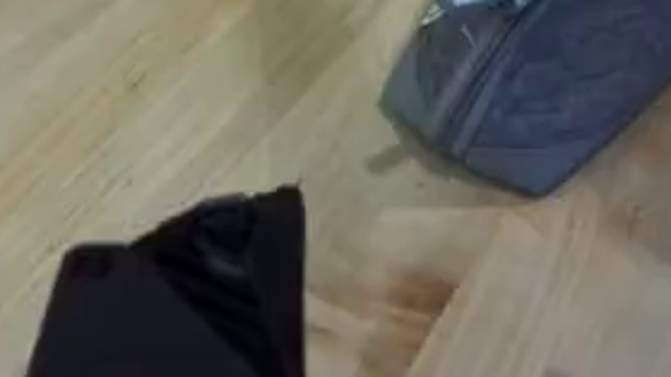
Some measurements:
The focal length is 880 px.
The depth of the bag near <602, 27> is 31.3 centimetres.
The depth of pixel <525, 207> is 33.4 centimetres.
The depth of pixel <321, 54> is 36.8 centimetres.
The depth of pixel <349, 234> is 31.4 centimetres.
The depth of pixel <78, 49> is 34.6 centimetres.
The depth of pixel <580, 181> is 34.8 centimetres.
